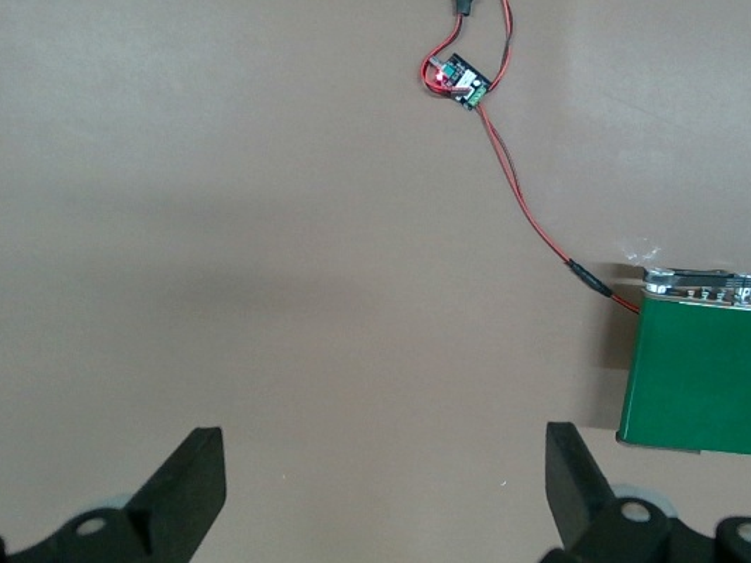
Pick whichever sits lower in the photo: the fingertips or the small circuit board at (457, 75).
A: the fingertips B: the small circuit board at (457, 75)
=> A
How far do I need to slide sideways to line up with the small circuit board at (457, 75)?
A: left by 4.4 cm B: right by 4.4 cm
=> B
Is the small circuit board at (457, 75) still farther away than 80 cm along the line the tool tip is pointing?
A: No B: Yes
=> A
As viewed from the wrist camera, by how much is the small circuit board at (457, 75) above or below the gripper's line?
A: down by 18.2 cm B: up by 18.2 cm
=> B
